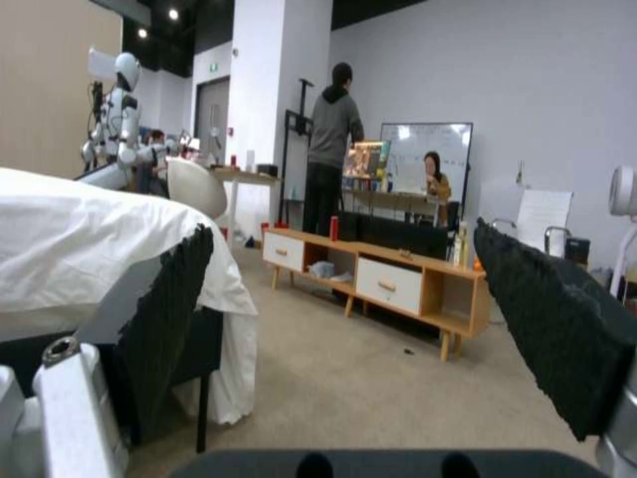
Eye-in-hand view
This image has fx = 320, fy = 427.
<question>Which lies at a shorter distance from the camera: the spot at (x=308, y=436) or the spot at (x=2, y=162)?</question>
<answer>spot at (x=308, y=436)</answer>
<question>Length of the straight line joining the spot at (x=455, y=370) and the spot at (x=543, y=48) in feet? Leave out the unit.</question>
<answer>11.8</answer>
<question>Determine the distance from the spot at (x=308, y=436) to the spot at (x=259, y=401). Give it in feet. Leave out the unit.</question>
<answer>0.8</answer>
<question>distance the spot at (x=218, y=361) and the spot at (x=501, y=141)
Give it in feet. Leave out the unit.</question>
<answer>13.8</answer>
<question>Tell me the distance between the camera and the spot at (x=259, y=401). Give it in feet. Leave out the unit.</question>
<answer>3.9</answer>
